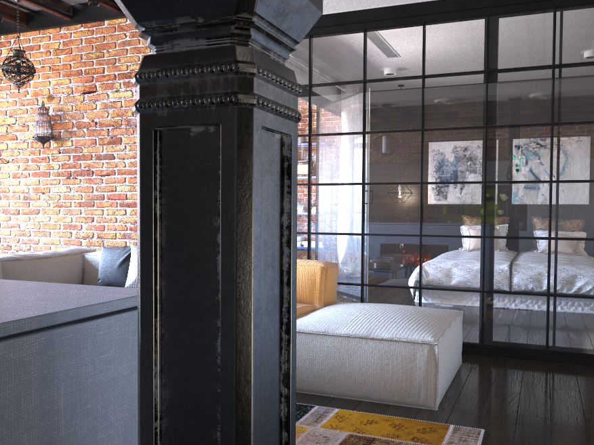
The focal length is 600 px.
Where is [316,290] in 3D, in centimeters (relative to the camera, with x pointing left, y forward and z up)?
(-13, 399, -45)

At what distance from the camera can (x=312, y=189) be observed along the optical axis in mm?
4597

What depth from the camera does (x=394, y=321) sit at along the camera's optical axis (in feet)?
10.7

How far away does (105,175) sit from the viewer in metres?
5.10

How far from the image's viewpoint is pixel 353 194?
4475 mm

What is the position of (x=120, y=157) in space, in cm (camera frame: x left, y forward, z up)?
(148, 503, 54)

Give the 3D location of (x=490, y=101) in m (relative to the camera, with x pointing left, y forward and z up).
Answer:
(-1.31, 4.10, 0.82)

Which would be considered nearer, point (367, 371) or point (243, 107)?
point (243, 107)

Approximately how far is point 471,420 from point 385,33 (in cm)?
278

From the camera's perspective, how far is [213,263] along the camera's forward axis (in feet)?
2.17

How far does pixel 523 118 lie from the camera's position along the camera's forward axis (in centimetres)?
402

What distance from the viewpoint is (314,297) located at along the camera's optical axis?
4.00m

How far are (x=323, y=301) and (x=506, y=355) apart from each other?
1.31m

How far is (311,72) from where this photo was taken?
15.1ft

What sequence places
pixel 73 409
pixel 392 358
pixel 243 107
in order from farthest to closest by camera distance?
pixel 392 358 > pixel 73 409 > pixel 243 107

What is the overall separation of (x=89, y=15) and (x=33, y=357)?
4.89 meters

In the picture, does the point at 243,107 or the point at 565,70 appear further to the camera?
the point at 565,70

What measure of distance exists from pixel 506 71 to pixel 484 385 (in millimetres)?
2071

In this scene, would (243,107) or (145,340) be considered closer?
(243,107)

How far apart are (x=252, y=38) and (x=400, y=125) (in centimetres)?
379

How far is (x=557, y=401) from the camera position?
3.12 m

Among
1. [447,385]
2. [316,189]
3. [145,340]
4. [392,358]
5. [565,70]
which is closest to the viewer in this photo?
[145,340]

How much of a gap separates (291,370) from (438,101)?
3.77 m
